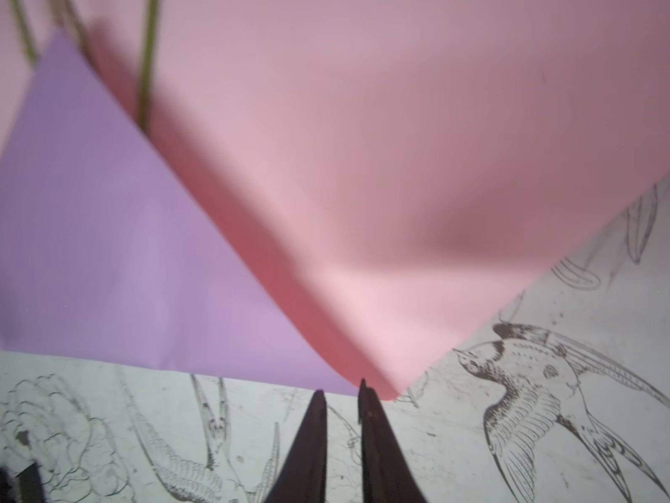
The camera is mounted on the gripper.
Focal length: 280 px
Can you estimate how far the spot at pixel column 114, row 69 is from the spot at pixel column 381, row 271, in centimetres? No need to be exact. 20 cm
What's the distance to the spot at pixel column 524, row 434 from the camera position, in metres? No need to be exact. 0.17 m
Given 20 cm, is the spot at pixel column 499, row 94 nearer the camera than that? yes
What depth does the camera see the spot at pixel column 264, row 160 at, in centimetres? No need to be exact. 16 cm
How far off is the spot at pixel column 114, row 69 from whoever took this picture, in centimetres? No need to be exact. 17 cm
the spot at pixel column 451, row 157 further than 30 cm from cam no
